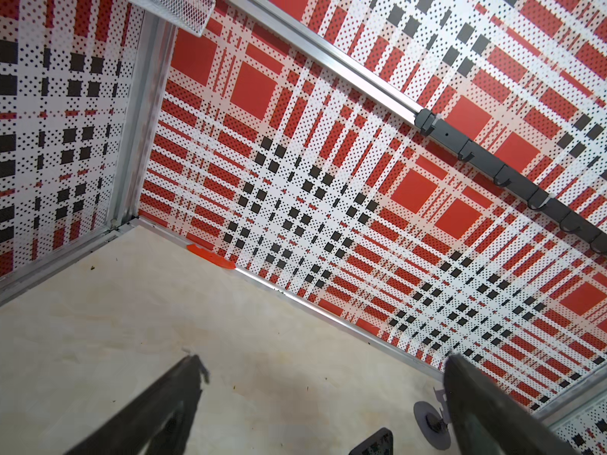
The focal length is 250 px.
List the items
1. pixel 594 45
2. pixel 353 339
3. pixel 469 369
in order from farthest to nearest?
pixel 353 339 > pixel 594 45 > pixel 469 369

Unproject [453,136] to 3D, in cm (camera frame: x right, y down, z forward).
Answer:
(26.0, -14.8, 42.2)

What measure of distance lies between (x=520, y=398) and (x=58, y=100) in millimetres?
1174

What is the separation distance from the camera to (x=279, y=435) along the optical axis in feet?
1.248

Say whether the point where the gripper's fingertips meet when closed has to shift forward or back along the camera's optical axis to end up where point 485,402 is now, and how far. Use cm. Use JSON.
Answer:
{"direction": "back", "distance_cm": 2.6}

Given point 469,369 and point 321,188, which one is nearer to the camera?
point 469,369

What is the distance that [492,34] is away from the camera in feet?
1.263

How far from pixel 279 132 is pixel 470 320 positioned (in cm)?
63.6

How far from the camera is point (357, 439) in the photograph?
1.395 ft

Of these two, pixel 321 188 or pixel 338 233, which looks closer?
pixel 321 188

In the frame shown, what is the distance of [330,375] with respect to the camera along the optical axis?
49.8 cm

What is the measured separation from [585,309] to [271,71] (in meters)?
0.856

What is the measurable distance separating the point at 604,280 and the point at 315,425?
689 millimetres

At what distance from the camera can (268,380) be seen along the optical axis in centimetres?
43.8

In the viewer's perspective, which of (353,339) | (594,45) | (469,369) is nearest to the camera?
(469,369)

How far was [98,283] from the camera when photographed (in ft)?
1.443

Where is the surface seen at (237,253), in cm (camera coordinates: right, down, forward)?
(-15.9, 6.0, 64.7)

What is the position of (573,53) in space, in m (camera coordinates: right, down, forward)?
(0.436, -0.263, 0.376)

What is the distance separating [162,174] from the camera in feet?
1.891

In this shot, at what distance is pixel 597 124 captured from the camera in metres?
0.408

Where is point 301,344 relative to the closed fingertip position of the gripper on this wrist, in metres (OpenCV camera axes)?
(-0.009, 0.172, 0.431)

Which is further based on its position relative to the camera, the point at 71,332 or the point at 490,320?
the point at 490,320

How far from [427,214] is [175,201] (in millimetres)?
558

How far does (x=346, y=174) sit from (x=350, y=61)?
7.49 inches

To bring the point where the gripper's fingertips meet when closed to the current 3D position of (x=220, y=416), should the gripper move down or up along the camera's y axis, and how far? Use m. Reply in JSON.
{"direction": "down", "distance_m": 0.196}

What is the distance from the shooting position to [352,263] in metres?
0.616

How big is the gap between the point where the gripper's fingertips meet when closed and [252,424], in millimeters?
364
